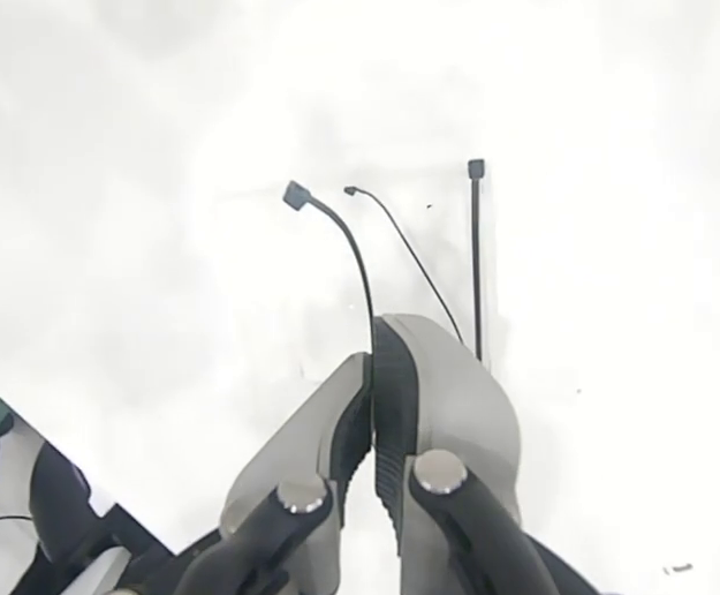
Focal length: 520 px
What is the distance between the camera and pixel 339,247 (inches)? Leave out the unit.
8.5
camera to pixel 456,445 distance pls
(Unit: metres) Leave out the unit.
0.094
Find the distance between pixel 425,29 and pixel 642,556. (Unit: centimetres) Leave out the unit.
23.8
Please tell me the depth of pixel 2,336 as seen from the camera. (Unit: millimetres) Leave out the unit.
265
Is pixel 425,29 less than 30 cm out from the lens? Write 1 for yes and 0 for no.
1
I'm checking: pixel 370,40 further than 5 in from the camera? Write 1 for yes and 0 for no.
1
